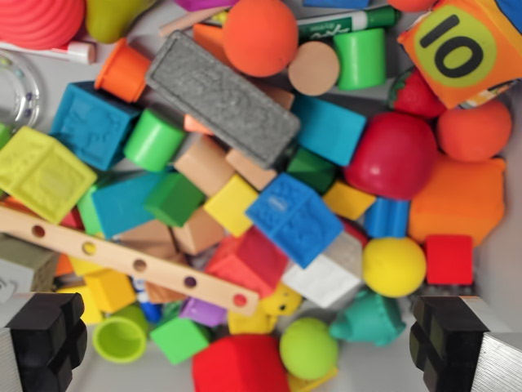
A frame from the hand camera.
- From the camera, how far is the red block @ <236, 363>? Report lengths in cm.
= 42.5
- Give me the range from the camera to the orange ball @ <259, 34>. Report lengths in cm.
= 31.2
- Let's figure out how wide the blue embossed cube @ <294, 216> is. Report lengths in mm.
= 55
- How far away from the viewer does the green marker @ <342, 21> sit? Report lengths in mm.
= 360
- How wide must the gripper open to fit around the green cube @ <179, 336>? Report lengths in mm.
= 52
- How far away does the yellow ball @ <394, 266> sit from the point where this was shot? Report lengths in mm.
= 399
